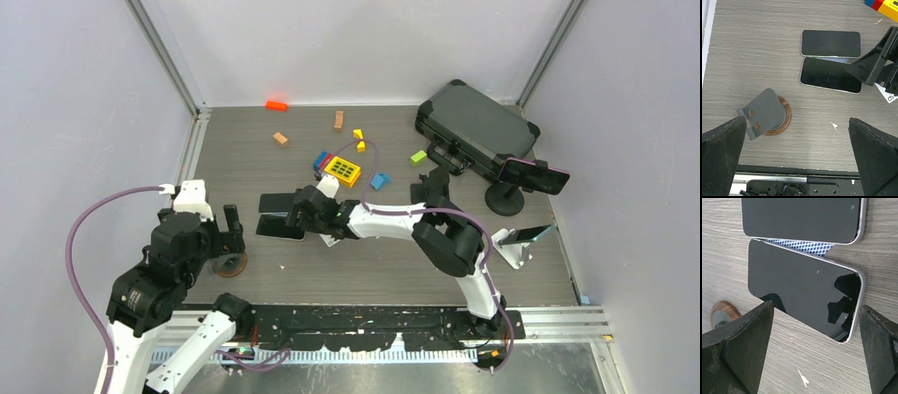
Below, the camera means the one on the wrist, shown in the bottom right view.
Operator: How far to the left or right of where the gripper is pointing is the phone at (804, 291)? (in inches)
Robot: 0.4 in left, roughly.
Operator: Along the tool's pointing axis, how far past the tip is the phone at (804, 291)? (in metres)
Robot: 0.039 m ahead.
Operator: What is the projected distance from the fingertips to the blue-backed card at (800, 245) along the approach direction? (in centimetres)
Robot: 7.2 cm more.
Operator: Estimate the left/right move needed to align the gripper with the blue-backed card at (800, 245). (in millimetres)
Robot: 16 mm left, approximately.
